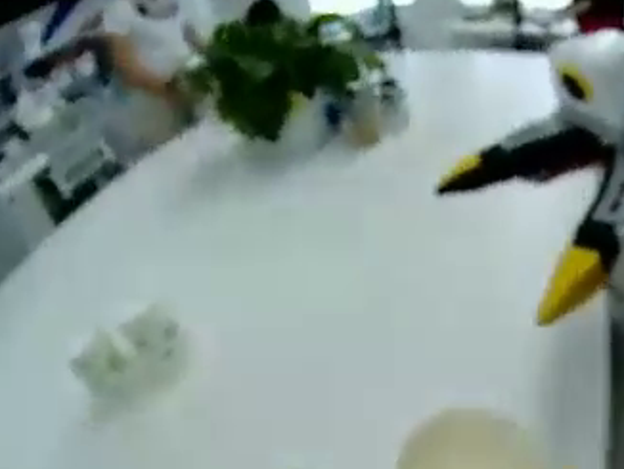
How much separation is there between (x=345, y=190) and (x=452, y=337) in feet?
1.15

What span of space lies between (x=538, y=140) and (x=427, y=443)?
230 millimetres

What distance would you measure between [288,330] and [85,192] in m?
2.68

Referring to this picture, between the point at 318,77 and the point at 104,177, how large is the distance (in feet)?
7.91

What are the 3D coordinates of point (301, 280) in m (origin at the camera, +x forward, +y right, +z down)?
(0.481, -0.012, 0.054)

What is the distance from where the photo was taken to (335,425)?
1.004 ft

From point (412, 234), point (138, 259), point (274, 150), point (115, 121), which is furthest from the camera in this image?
point (115, 121)

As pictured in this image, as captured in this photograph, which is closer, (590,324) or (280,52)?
(590,324)

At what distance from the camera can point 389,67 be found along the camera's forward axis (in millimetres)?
1520

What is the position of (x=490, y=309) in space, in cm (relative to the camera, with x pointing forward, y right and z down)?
(36.7, 17.4, 7.1)

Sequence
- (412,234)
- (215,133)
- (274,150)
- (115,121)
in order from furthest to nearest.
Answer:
(115,121), (215,133), (274,150), (412,234)

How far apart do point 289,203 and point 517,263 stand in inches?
14.53

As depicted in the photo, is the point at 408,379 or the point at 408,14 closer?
the point at 408,379

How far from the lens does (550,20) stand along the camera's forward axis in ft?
9.36

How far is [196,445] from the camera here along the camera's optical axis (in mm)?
324

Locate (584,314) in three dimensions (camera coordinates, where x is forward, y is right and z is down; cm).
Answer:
(32.6, 26.3, 7.1)

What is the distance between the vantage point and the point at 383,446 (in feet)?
0.91

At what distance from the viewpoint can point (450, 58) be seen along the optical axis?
5.113 ft

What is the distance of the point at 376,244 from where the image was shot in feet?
1.66

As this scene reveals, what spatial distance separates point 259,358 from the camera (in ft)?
1.29

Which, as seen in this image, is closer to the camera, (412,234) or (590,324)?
(590,324)

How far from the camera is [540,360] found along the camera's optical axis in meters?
0.30

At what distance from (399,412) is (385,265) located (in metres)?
0.20
